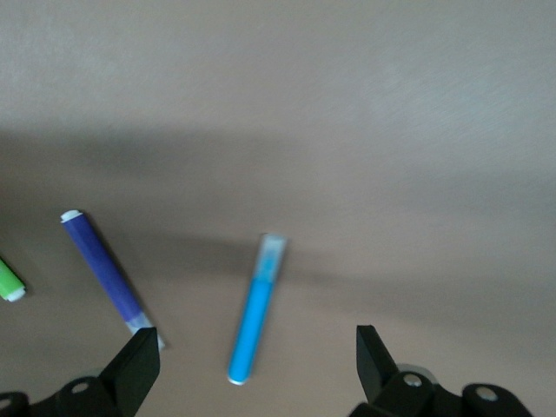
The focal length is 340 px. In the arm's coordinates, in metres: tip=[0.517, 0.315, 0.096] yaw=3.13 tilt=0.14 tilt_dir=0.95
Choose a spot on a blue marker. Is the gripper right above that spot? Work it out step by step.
Blue marker: at (273, 243)
Spot straight below the gripper: (274, 259)
Offset right in the image: about -0.001 m
Offset up in the image: about 0.012 m
Image right, in the arm's axes = (cos(yaw), sin(yaw)) = (cos(3.13), sin(3.13)) = (-1.000, 0.012)
Image up, in the arm's axes = (-sin(yaw), cos(yaw)) = (-0.012, -1.000)
Move = offset right * image right + offset up * image up = -0.001 * (-1.000, 0.012) + 0.012 * (-0.012, -1.000) = (0.001, -0.012) m
Target = tip + move = (0.517, 0.315) + (0.001, -0.012) = (0.518, 0.303) m
Length of the move = sqrt(0.001^2 + (-0.012)^2) = 0.012 m
Lined up (within 0.02 m)? 0.012 < 0.02, so yes
